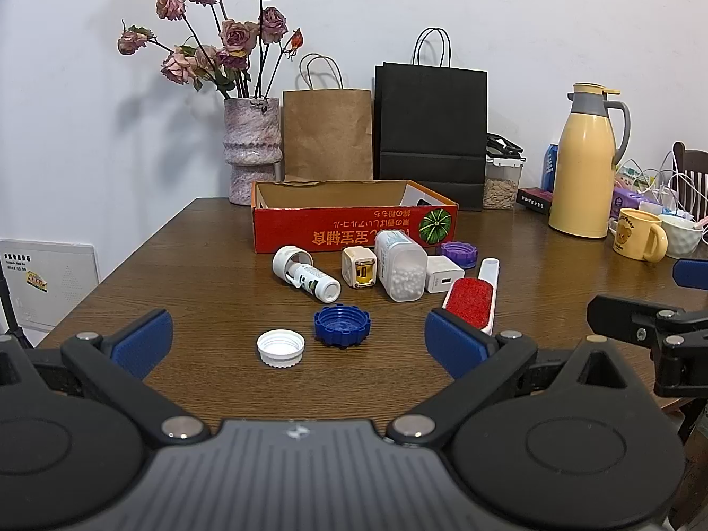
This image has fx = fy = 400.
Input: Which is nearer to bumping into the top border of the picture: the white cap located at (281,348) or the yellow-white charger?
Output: The yellow-white charger
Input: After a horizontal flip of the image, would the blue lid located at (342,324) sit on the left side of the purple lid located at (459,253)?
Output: No
